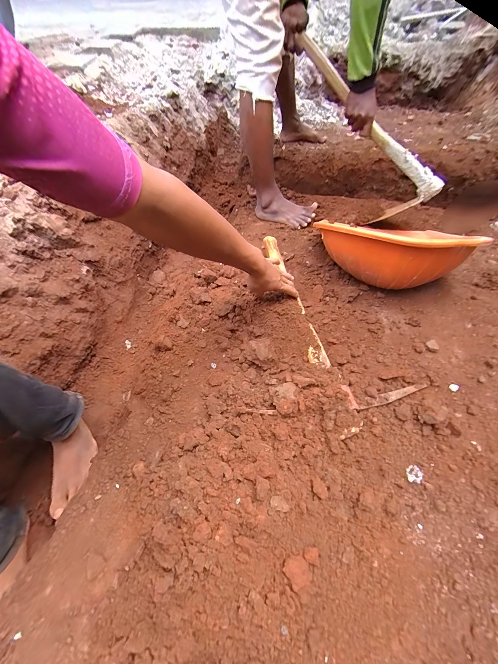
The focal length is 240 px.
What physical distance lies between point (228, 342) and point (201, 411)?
0.171 metres

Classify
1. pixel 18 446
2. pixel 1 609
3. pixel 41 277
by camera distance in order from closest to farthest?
pixel 1 609 < pixel 18 446 < pixel 41 277

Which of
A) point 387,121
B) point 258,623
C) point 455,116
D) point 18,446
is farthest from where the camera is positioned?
point 387,121

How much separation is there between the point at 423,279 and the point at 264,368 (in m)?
0.469

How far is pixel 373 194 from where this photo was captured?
1.079m

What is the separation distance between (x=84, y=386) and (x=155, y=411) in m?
0.380

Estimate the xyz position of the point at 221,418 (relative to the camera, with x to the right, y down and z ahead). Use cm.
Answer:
(-5.4, 17.1, 48.2)

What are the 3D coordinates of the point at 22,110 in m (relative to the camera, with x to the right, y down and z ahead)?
(-0.163, -0.159, 0.175)

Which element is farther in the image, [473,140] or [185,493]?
[473,140]

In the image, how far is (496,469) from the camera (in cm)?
44.6

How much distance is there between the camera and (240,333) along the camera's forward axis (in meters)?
0.599

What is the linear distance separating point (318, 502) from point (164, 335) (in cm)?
47.2

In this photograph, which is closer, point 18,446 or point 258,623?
point 258,623

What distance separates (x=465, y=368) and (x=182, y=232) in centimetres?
67.3

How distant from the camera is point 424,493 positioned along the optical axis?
1.415 ft

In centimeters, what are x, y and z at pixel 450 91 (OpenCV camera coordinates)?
(139.7, -166.8, 169.7)

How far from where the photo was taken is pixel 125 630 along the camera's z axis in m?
0.309

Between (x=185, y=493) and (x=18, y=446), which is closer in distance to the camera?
(x=185, y=493)

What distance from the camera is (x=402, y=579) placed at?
0.362 m

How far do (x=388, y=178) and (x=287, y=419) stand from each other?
4.485 ft

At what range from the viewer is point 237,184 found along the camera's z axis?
1432mm

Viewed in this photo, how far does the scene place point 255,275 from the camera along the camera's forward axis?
1.623ft

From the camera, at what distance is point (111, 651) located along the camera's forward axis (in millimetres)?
302
